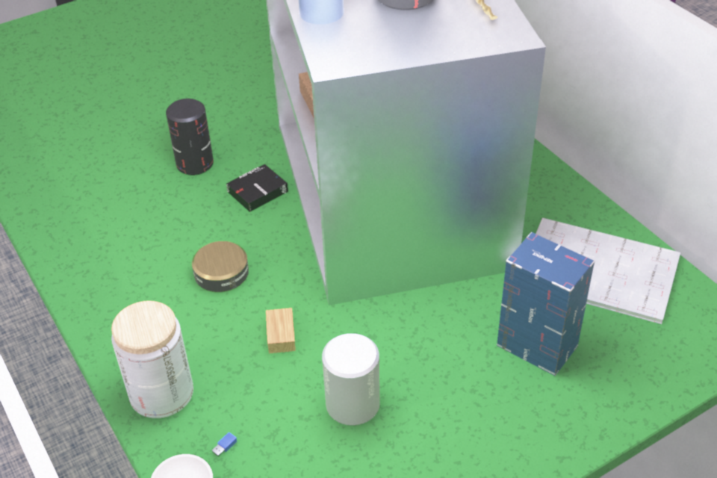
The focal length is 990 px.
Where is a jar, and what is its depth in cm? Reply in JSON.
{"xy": [152, 358], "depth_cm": 125.5}
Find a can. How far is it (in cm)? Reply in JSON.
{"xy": [220, 267], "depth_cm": 150.2}
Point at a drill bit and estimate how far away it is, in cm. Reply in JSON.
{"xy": [486, 9], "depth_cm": 130.6}
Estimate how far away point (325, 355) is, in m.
1.275
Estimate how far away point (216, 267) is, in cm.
150.1
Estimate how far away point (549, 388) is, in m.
1.365
